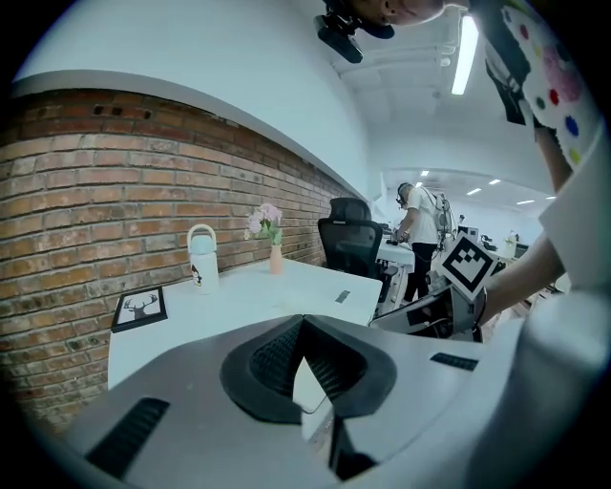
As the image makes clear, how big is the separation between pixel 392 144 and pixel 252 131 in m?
2.960

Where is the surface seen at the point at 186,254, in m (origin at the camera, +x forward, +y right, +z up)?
(0.468, -0.445, -0.043)

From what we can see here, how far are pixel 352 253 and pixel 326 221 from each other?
299mm

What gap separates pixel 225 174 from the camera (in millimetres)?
560

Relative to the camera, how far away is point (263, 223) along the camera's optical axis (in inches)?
20.02

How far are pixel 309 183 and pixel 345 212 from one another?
16.00 inches

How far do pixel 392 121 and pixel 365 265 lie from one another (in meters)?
3.244

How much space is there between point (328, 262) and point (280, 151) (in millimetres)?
899

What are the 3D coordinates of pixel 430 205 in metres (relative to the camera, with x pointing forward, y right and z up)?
(1.159, 1.305, 0.386)

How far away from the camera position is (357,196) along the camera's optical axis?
2221mm

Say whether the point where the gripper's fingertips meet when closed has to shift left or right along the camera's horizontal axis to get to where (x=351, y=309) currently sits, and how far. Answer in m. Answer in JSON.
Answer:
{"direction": "right", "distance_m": 0.131}

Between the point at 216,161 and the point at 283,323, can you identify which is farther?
the point at 216,161

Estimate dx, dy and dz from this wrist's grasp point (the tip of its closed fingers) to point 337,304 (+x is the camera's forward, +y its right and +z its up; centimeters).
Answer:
(29.1, 9.7, -12.6)

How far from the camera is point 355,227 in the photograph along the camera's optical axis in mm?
878

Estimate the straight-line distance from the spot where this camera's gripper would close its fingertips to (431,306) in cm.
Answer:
15.4

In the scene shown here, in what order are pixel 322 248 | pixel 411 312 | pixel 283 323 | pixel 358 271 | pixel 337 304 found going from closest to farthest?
pixel 283 323 < pixel 411 312 < pixel 337 304 < pixel 358 271 < pixel 322 248

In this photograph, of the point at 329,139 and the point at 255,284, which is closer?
the point at 255,284

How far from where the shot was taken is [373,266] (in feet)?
2.926

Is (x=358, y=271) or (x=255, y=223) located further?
(x=358, y=271)

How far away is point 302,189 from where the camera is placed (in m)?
1.047

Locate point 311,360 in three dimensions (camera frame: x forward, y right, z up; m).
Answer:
(0.090, 0.007, -0.088)

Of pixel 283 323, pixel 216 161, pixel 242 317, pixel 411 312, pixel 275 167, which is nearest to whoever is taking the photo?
pixel 283 323

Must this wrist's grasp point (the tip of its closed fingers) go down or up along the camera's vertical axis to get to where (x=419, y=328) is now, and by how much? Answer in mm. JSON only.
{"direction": "down", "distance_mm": 54}

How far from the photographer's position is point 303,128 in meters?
0.743

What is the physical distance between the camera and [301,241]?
3.643ft

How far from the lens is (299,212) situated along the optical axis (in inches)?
41.32

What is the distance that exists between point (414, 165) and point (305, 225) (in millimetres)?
2656
